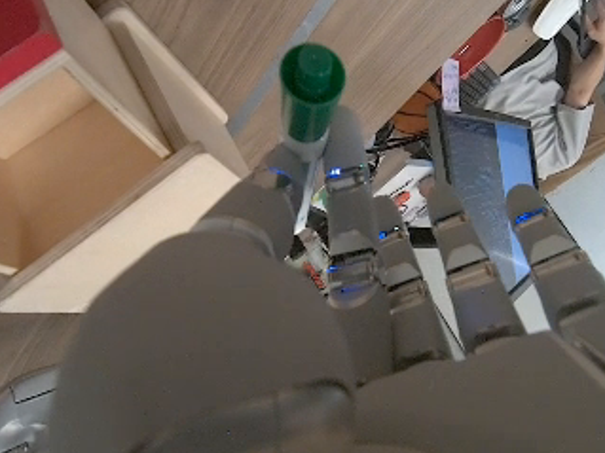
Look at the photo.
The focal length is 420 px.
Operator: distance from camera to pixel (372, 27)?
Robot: 0.415 metres
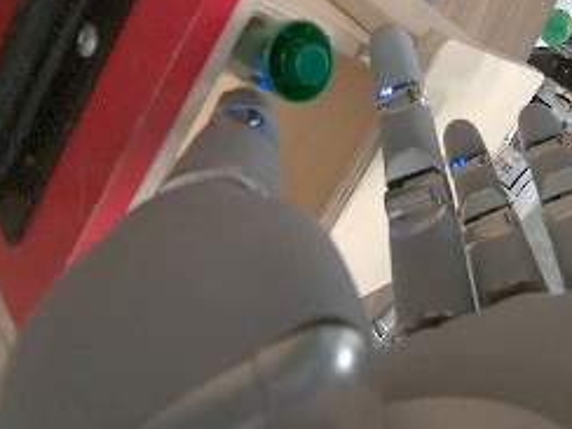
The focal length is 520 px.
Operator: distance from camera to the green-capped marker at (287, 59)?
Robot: 0.118 metres
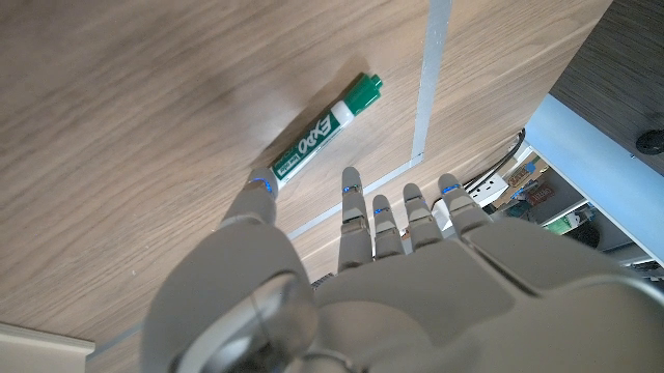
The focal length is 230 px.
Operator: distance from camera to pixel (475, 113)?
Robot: 0.282 metres
